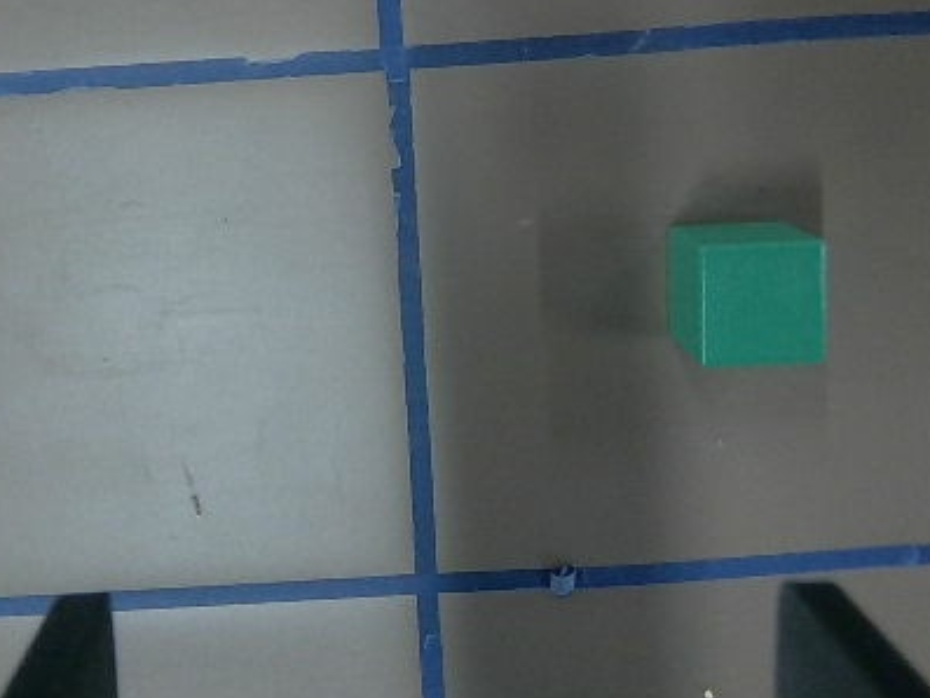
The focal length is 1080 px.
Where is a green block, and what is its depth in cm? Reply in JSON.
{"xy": [746, 277], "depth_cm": 42.5}
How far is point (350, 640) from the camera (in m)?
0.503
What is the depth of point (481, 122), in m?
0.463
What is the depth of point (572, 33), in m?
0.456
